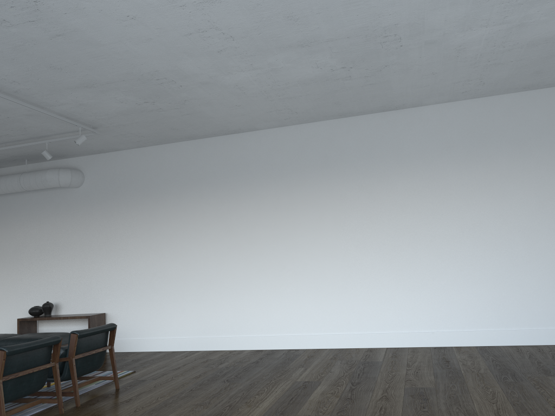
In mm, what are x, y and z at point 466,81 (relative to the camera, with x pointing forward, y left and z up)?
(5753, -2267, 1515)

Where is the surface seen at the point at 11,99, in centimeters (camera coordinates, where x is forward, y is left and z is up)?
(516, 286, 116)

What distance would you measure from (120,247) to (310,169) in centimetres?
331

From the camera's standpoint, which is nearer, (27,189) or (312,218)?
(312,218)

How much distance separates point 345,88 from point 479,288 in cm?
308

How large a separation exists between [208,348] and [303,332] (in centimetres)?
148

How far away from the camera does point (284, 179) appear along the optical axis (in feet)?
23.2

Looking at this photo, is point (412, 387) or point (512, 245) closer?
point (412, 387)

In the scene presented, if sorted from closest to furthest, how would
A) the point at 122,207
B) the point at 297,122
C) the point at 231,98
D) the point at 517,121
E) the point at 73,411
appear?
the point at 73,411
the point at 231,98
the point at 517,121
the point at 297,122
the point at 122,207

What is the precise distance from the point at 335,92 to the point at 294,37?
162cm

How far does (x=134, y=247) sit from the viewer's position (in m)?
7.66

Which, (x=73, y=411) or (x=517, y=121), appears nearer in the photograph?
(x=73, y=411)

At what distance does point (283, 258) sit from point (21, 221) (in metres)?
4.74

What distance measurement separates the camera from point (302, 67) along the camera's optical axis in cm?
503

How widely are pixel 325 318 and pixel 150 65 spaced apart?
13.2 ft

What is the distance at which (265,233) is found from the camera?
7.06 meters

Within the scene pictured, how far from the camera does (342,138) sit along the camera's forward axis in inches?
271

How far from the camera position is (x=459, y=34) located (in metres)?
4.50

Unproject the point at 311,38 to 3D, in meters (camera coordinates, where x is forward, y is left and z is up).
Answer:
(4.38, -0.31, 1.54)

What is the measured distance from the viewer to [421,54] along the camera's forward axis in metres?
4.89

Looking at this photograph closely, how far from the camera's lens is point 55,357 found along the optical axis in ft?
14.4

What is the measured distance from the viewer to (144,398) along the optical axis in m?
4.66

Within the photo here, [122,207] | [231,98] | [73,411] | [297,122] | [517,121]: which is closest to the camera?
[73,411]
